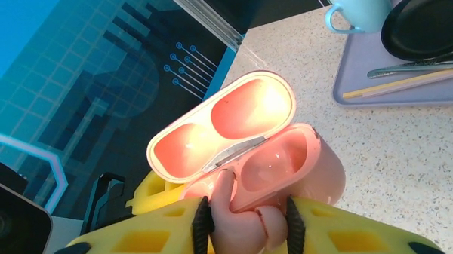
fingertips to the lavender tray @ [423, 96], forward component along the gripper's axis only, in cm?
29.4 cm

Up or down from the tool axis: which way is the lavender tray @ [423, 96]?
down

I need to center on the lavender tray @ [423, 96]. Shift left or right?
right

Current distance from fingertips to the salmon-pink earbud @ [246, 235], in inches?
0.4 in

